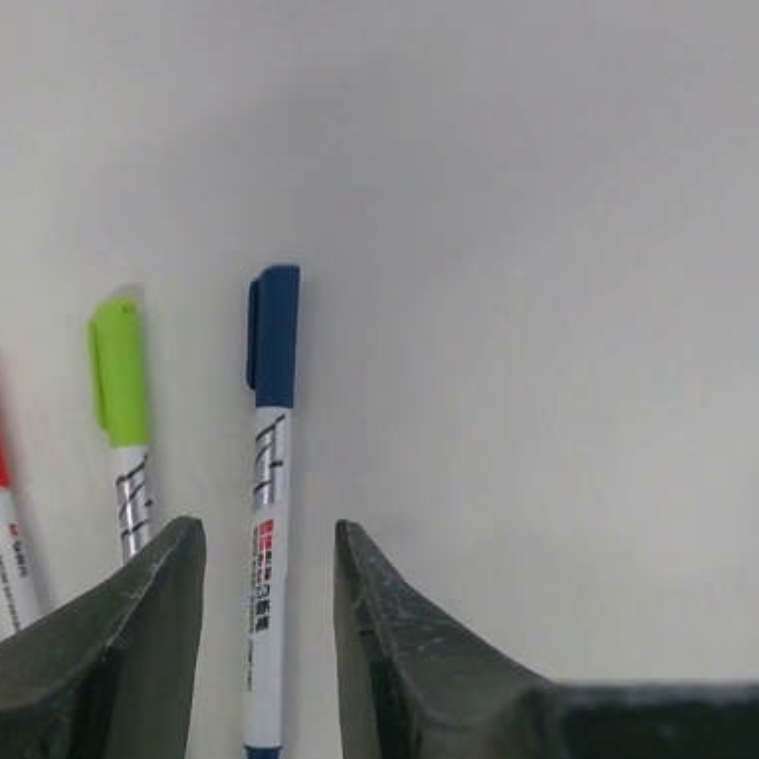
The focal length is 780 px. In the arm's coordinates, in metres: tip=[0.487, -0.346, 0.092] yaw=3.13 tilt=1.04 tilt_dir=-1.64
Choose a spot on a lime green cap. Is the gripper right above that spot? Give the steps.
Lime green cap: at (119, 395)
Going straight down, the gripper lands at: (285, 553)
Offset right in the image: about -0.048 m
Offset up in the image: about 0.043 m
Image right, in the arm's axes = (cos(yaw), sin(yaw)) = (cos(3.13), sin(3.13)) = (-1.000, 0.012)
Image up, in the arm's axes = (-sin(yaw), cos(yaw)) = (-0.012, -1.000)
Move = offset right * image right + offset up * image up = -0.048 * (-1.000, 0.012) + 0.043 * (-0.012, -1.000) = (0.047, -0.044) m
Target = tip + move = (0.487, -0.346) + (0.047, -0.044) = (0.534, -0.390) m
Distance to move = sqrt(0.047^2 + (-0.044)^2) = 0.064 m
Lined up (within 0.02 m)? 0.064 >= 0.02, so no
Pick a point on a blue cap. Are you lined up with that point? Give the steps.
Blue cap: at (274, 292)
Going straight down, the gripper lands at: (285, 553)
Offset right in the image: about -0.005 m
Offset up in the image: about 0.074 m
Image right, in the arm's axes = (cos(yaw), sin(yaw)) = (cos(3.13), sin(3.13)) = (-1.000, 0.012)
Image up, in the arm's axes = (-sin(yaw), cos(yaw)) = (-0.012, -1.000)
Move = offset right * image right + offset up * image up = -0.005 * (-1.000, 0.012) + 0.074 * (-0.012, -1.000) = (0.004, -0.074) m
Target = tip + move = (0.487, -0.346) + (0.004, -0.074) = (0.491, -0.420) m
Distance to move = sqrt(0.004^2 + (-0.074)^2) = 0.074 m
Lined up (within 0.02 m)? 0.074 >= 0.02, so no
